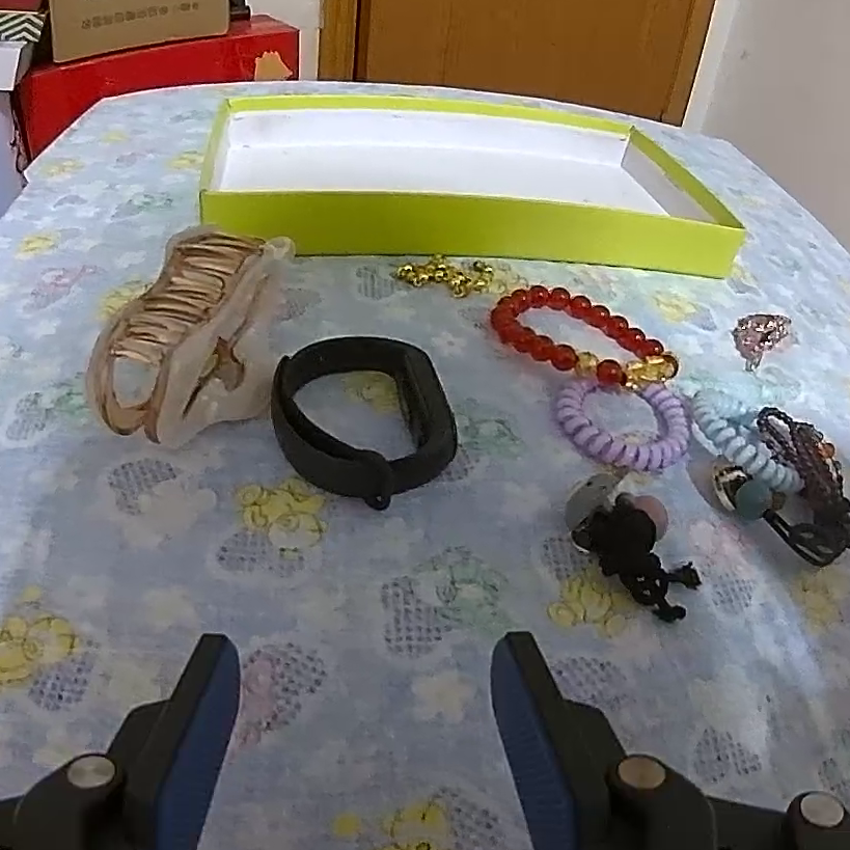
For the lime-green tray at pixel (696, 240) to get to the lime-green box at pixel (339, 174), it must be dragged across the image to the left.
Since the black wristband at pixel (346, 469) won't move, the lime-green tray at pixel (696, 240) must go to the left in the image to meet it.
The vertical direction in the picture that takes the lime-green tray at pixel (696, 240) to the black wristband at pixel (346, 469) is down.
